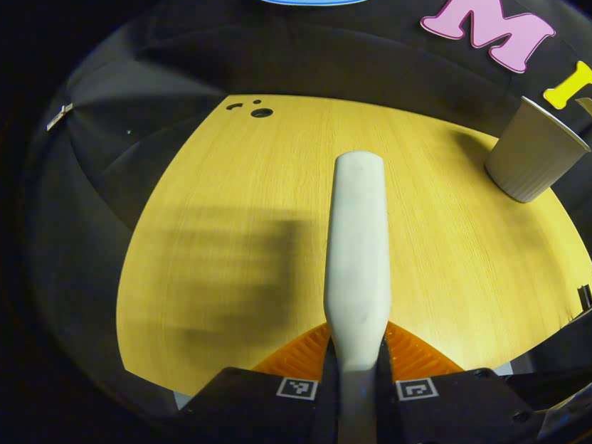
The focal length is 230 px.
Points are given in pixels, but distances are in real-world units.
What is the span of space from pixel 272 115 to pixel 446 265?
0.533m

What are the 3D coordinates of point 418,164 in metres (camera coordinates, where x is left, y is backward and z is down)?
(-0.257, -0.422, -0.143)

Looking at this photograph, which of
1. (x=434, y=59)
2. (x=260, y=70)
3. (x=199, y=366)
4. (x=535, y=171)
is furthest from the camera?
(x=260, y=70)

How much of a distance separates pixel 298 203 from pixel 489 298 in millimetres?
351

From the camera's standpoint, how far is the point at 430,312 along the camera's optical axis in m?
0.239

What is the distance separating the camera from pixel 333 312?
0.326 feet

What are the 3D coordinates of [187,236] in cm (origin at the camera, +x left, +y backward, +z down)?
(16.2, -30.9, 2.4)

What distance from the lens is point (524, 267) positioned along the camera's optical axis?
0.854 feet

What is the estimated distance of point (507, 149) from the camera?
0.325 m

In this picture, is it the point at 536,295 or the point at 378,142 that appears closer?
the point at 536,295

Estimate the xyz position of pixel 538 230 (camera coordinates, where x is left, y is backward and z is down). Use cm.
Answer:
(-57.0, -31.1, 2.6)

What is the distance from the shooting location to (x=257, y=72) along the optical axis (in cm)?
50.1

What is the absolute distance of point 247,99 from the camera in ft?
1.888

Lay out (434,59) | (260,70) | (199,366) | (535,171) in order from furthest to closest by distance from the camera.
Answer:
(260,70) > (434,59) > (535,171) > (199,366)

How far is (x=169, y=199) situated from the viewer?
349mm

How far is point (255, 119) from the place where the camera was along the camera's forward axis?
0.503 meters

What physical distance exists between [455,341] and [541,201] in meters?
0.611

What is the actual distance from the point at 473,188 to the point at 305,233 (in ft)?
1.289

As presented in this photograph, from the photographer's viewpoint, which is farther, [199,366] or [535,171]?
[535,171]

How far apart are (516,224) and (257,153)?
584 millimetres

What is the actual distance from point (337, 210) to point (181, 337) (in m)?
0.261

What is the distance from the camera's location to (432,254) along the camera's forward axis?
0.292 metres
